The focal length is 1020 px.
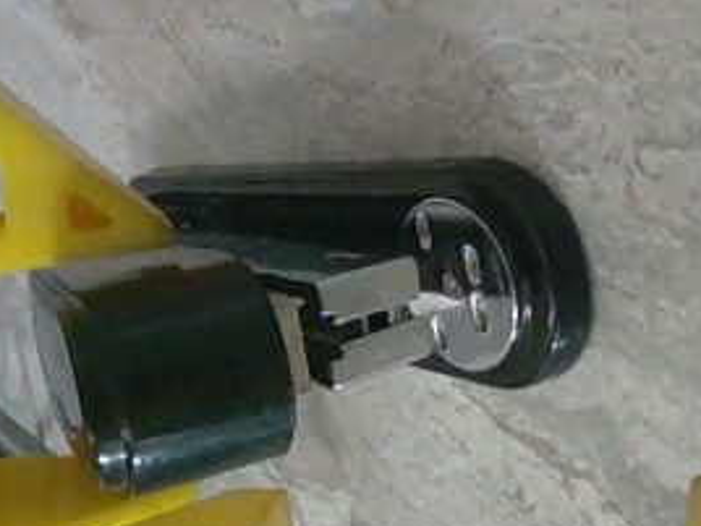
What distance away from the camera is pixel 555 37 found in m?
0.143

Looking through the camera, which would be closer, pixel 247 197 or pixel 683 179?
pixel 683 179

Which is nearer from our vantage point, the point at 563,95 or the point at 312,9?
the point at 563,95

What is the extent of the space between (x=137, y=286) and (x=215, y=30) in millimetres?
108

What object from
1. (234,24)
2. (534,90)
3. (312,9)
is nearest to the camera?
(534,90)

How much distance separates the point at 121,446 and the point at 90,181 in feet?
0.113

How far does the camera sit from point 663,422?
0.483ft

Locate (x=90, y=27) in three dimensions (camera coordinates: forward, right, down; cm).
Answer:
(28.6, -7.1, -6.5)

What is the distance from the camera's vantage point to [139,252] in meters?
0.146

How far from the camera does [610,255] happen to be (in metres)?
0.146

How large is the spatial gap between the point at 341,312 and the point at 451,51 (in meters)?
0.047

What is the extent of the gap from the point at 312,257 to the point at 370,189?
2.0 centimetres

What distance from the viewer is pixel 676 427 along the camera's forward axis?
0.478 feet

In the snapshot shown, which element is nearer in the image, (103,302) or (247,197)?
(103,302)

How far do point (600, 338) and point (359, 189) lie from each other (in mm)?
50

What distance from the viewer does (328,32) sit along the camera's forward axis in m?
0.190

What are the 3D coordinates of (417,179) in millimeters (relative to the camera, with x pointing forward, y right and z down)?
(167, 11, -14)

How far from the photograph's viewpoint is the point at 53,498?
152mm

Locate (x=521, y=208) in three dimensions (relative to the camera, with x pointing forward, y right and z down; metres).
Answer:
(0.150, 0.026, -0.008)

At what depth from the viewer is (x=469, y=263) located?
156 mm

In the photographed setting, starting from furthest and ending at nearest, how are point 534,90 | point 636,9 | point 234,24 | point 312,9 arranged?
point 234,24, point 312,9, point 534,90, point 636,9

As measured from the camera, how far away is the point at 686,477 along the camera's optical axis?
0.481ft

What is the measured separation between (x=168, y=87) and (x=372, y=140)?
0.084 m
